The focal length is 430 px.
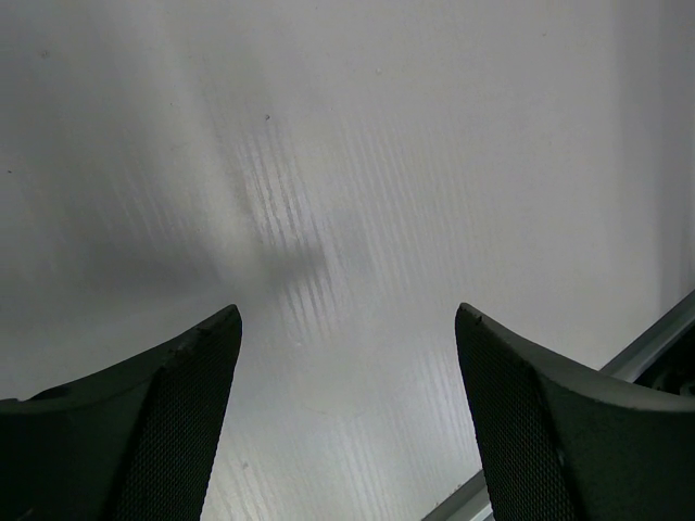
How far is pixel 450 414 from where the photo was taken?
9.56 inches

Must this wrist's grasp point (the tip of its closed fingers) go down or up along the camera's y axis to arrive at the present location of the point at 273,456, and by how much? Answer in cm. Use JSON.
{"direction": "down", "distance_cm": 6.7}

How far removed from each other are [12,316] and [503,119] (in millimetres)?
227

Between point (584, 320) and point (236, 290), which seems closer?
point (236, 290)

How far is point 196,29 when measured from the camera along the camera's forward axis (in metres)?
0.141

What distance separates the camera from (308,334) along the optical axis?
0.184 meters

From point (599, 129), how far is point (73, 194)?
292mm

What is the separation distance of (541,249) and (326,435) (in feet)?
0.554

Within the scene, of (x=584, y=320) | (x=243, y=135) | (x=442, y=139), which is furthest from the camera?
(x=584, y=320)

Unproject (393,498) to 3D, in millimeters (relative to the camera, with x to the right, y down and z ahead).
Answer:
(23, 128, 230)

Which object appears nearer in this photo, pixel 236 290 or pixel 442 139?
pixel 236 290

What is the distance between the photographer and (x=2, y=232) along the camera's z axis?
12.3 cm

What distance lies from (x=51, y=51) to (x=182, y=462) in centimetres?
12.1

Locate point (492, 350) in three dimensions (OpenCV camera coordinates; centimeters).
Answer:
(3.7, 2.2, 11.0)

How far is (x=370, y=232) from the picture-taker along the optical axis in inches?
7.55

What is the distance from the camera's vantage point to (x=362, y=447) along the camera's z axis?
0.211 meters

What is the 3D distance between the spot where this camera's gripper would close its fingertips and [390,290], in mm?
58

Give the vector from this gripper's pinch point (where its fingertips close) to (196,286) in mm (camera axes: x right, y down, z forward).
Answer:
(-55, -10, 6)

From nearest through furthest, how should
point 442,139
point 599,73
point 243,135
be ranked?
1. point 243,135
2. point 442,139
3. point 599,73

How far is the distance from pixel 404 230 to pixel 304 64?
0.084 meters

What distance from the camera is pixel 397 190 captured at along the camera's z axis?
0.195 metres

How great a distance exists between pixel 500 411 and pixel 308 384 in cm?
10.2

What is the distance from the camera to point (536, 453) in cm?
8.4

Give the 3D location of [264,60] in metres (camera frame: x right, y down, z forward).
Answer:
(-0.032, -0.074, 0.154)

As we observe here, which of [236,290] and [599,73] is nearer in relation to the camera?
[236,290]

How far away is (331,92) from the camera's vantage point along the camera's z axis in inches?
6.70

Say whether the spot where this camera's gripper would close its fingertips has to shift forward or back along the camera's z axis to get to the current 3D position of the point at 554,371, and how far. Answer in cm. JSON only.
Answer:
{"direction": "back", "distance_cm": 6.2}
